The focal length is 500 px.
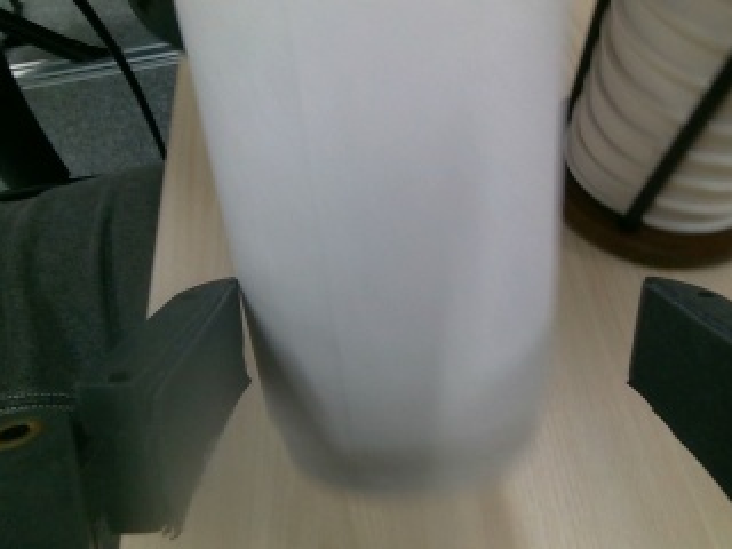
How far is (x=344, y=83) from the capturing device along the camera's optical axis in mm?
79

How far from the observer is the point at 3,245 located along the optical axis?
31.0cm

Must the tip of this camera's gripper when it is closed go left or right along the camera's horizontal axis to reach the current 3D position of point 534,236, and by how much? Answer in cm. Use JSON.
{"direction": "right", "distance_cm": 1.8}

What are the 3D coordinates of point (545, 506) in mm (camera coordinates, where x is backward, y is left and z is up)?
(-169, -63, -81)

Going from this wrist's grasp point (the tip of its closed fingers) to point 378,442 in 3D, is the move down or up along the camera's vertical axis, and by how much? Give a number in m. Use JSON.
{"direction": "down", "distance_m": 0.028}

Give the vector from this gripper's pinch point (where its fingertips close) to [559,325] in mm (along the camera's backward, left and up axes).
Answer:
(-84, -63, -12)

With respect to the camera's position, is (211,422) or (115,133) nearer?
(211,422)

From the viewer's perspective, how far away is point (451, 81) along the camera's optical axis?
8.0cm

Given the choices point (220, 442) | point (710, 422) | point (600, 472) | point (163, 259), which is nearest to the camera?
point (710, 422)

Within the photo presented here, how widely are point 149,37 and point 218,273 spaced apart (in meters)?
1.39

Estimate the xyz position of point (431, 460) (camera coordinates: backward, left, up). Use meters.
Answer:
(-0.107, -0.014, -0.041)

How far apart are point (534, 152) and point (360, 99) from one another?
0.112 ft

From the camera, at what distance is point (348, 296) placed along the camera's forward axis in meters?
0.09

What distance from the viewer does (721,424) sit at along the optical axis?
7.0 centimetres

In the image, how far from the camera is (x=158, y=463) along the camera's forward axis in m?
0.06

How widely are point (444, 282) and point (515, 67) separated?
3.9cm

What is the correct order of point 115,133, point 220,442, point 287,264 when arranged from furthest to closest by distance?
point 115,133
point 220,442
point 287,264

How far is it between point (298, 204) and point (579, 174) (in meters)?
0.16

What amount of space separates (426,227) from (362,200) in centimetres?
1.2

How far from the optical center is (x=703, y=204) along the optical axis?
0.18 metres

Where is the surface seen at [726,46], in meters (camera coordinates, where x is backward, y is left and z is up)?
(-0.131, -0.100, 0.063)

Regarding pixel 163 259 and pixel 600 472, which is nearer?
pixel 600 472

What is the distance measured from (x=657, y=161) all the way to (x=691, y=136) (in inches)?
0.85

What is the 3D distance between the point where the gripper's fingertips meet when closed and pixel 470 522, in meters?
0.10

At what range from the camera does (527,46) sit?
8.2 cm

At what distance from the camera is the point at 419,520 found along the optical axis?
17.2cm

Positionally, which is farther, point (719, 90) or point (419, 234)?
point (719, 90)
